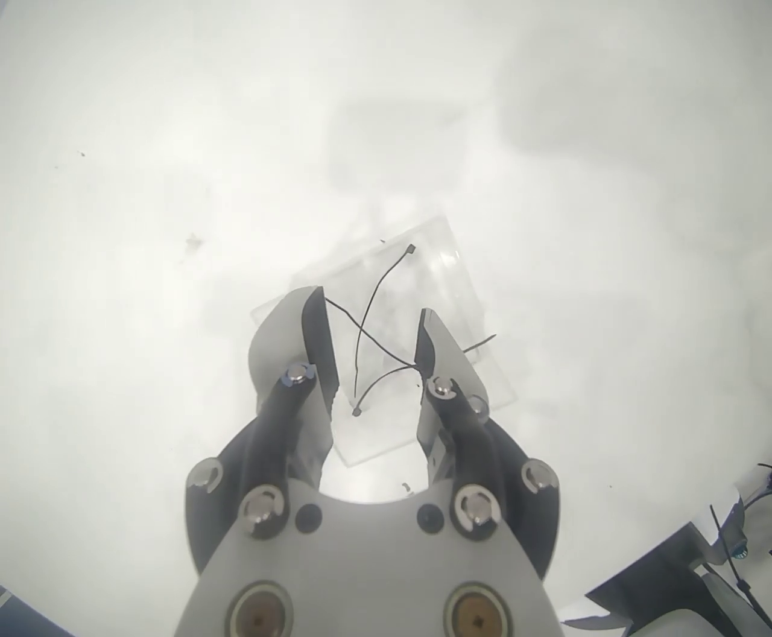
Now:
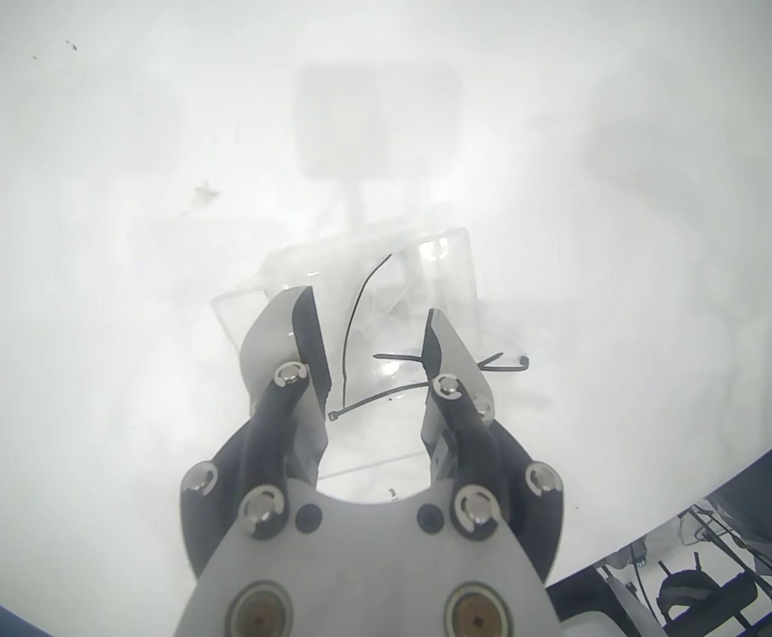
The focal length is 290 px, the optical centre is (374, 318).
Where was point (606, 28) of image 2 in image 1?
[493, 18]
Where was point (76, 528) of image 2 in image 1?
[137, 551]
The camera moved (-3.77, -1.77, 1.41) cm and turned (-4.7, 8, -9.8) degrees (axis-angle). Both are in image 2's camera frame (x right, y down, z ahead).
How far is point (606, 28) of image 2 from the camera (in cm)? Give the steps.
Same point in image 1: (493, 18)
Lens distortion: too large to triangulate
Depth by eye ≈ 11.2 cm
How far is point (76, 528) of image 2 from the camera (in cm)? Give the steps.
Same point in image 1: (137, 551)
Lens distortion: too large to triangulate
Depth by eye ≈ 19.8 cm
